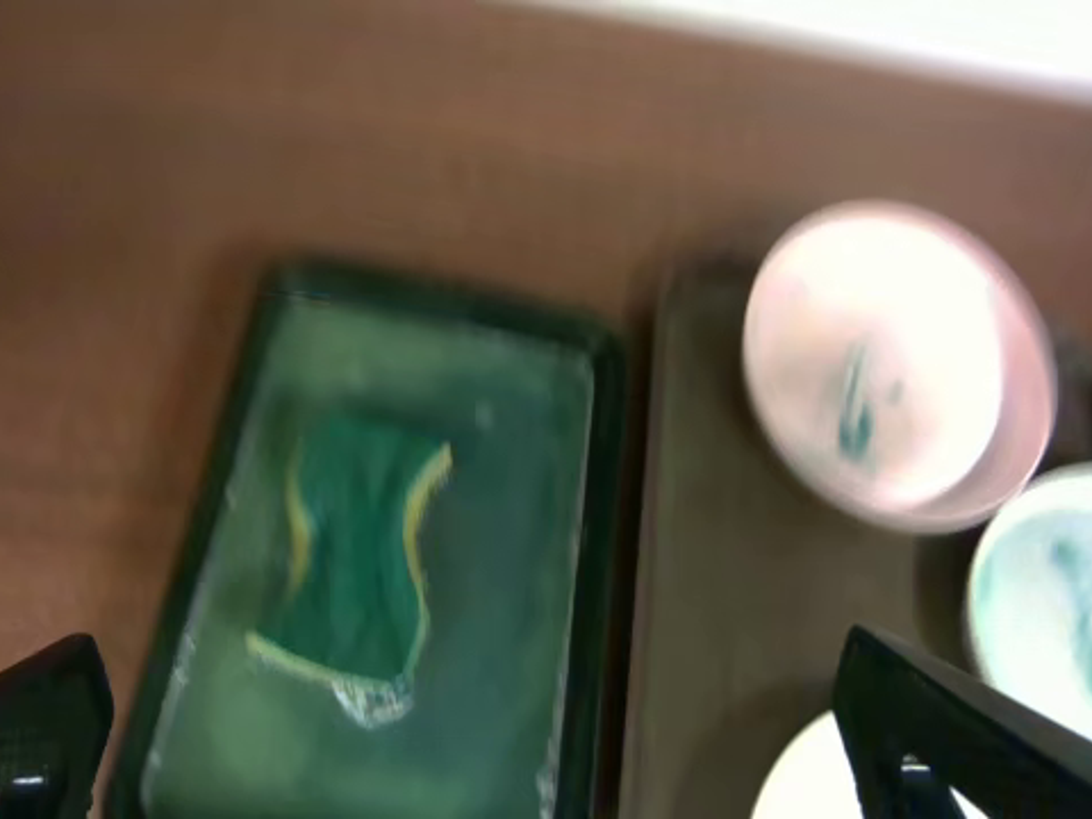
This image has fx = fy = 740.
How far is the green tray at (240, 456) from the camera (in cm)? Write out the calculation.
True size: about 20.5 cm
Edge pixels: (188, 536), (609, 582)
Apparent size = sqrt((609 - 188)^2 + (582 - 536)^2) = 424 px
Depth = focal length * true size / apparent size = 740 * 20.5 / 424 = 35.8 cm
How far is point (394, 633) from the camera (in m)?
0.321
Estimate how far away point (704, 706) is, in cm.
35.8
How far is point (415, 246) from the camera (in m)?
0.435
